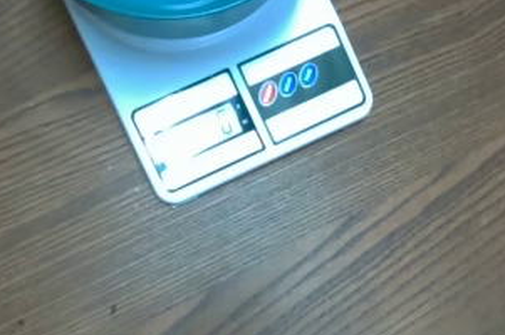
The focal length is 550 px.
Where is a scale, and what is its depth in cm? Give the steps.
Pixel: (229, 96)
Endpoints: (115, 102), (331, 2)
Size in pixels = √((331 - 115)² + (102 - 2)²) = 238 px
Actual size ≈ 15.1 cm
Depth = focal length · actual size / size in pixels = 550 · 15.1 / 238 = 34.9 cm
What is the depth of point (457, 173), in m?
0.366
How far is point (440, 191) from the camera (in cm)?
36.5
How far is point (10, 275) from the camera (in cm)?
34.3
